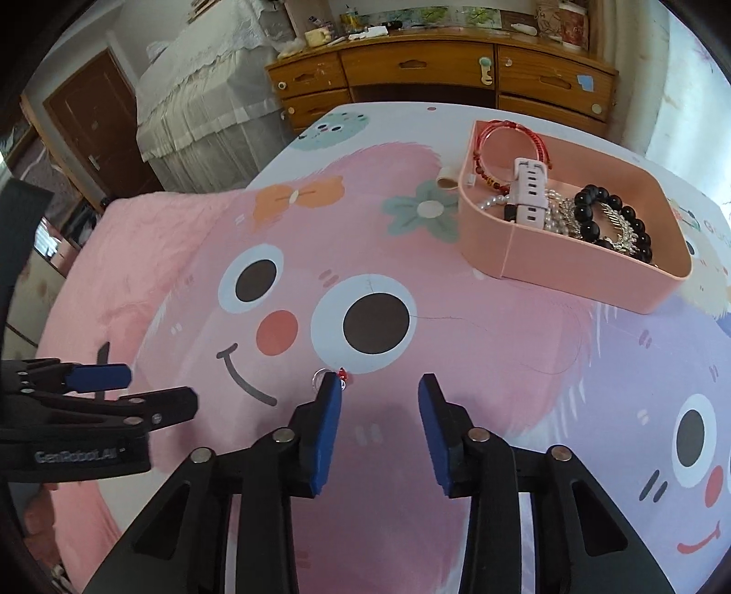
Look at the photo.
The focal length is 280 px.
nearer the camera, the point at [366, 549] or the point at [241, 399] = point at [366, 549]
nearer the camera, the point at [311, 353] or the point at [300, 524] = point at [300, 524]
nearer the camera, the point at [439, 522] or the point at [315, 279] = point at [439, 522]
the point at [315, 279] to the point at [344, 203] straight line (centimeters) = 8.4
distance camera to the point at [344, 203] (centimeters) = 23.9
